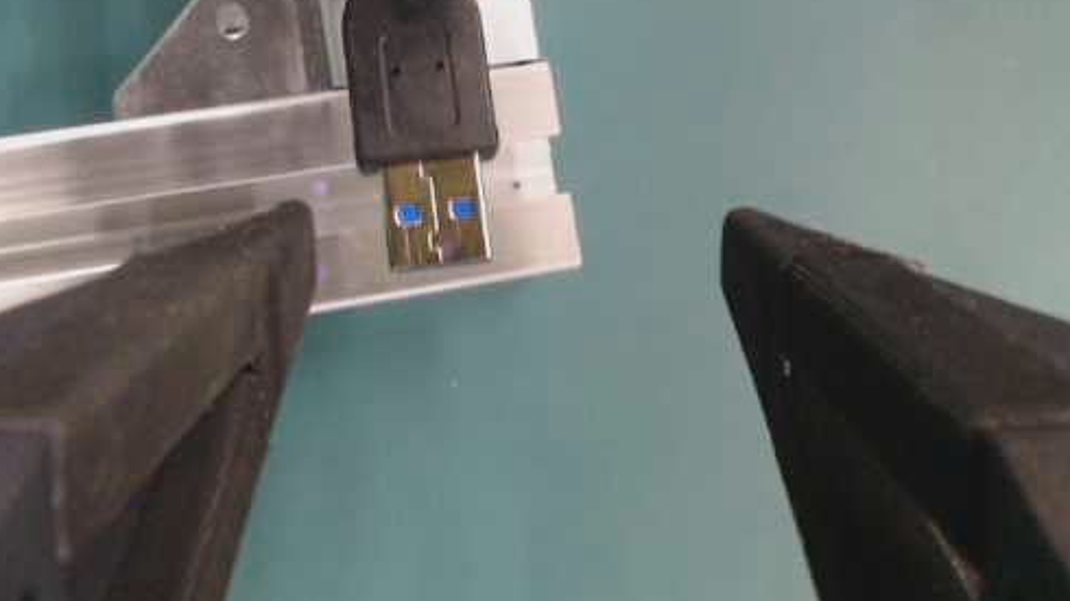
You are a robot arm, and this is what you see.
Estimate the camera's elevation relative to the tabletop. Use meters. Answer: approx. 0.224 m
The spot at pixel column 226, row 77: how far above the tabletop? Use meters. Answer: approx. 0.022 m
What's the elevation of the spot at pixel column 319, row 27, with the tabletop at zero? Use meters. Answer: approx. 0.025 m
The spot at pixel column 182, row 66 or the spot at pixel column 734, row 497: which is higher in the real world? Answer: the spot at pixel column 182, row 66
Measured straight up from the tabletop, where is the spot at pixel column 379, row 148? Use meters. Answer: approx. 0.059 m
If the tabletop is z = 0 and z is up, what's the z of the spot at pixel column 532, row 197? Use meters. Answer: approx. 0.019 m
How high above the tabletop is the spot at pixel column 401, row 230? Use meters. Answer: approx. 0.058 m
